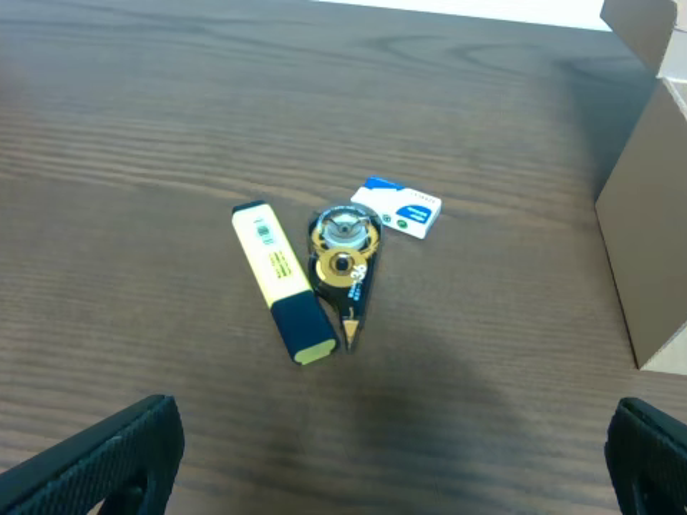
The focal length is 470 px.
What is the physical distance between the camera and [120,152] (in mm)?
357

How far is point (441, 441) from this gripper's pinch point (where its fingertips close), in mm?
136

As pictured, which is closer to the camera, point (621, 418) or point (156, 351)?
point (621, 418)

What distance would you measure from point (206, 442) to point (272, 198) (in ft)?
0.54

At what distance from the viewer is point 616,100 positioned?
0.42 m

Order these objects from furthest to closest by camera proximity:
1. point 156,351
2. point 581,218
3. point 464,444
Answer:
point 581,218 → point 156,351 → point 464,444

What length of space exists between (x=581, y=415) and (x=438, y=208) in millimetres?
147

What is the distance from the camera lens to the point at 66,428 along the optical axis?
0.22 m

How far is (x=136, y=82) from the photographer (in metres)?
0.42

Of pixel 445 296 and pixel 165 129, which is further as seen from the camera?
pixel 165 129

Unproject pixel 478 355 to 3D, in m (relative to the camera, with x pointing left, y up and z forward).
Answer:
(-0.073, -0.053, 0.243)

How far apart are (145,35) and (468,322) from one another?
0.44 m

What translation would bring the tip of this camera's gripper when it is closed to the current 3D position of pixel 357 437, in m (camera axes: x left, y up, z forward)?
(0.002, -0.050, 0.122)

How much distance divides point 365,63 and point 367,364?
324 mm

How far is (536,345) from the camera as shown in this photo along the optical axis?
0.25 meters

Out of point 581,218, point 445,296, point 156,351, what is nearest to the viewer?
point 156,351

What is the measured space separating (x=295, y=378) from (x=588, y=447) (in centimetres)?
14.6

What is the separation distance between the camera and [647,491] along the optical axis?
77 mm

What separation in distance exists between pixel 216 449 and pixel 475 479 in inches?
4.61

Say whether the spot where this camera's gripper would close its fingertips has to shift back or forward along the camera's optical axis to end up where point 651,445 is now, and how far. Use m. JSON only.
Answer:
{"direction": "back", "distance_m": 0.020}

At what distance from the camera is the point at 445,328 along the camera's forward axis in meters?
0.25

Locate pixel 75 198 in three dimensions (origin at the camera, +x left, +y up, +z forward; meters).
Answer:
(0.176, 0.039, 0.324)

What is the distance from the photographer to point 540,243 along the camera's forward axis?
0.30m

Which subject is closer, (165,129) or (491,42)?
(165,129)

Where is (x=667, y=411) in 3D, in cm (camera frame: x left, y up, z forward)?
(-16.5, -7.9, 21.9)

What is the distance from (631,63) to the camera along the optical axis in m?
0.47

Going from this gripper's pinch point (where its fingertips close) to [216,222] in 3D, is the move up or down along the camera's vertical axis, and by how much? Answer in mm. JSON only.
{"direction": "up", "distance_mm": 56}
